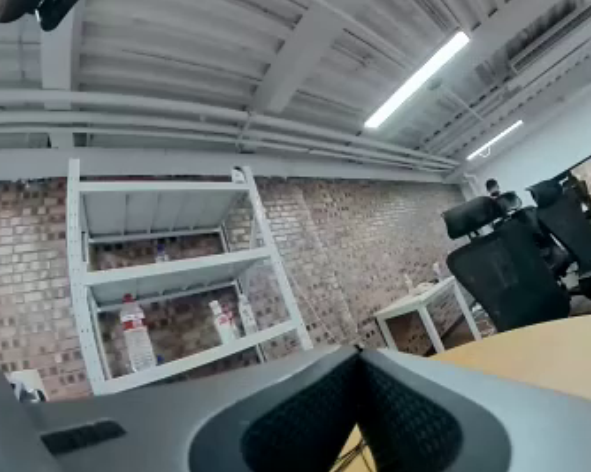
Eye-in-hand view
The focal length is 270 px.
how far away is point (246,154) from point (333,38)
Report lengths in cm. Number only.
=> 130.3
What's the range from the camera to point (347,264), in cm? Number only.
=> 256.4
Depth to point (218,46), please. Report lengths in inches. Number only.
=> 68.9
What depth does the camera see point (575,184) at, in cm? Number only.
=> 255.2
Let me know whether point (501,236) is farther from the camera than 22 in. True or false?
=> true
